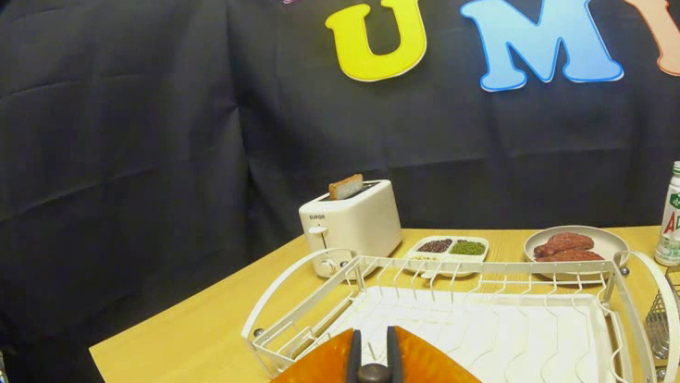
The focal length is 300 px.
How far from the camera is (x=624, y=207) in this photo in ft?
1.519

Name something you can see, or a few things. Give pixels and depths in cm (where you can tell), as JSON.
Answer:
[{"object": "light wooden bench", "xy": [181, 360], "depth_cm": 33.9}, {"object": "white toaster", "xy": [352, 226], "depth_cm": 51.7}, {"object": "white wire dish rack", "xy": [476, 329]}, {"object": "bottle", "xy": [675, 214]}]

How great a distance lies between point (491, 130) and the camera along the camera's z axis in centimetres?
63.3

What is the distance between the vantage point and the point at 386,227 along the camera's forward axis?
615 millimetres

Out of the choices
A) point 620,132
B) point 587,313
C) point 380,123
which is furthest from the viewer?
point 380,123

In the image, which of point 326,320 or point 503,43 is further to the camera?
point 503,43

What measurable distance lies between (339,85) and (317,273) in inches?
23.13

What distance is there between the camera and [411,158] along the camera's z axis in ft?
2.488

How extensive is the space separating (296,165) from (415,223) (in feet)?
1.401

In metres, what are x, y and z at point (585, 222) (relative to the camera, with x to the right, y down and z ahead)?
(0.565, 0.073, 0.532)

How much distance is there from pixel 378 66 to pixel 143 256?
2.986 feet

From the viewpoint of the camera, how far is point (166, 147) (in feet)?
2.719

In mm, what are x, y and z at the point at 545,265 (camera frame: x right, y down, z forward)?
(262, 107, 313)

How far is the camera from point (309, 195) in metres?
0.962

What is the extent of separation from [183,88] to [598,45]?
1173 millimetres

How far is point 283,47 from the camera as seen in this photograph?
35.20 inches

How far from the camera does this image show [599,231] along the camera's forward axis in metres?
0.431

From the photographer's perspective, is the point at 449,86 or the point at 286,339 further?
the point at 449,86
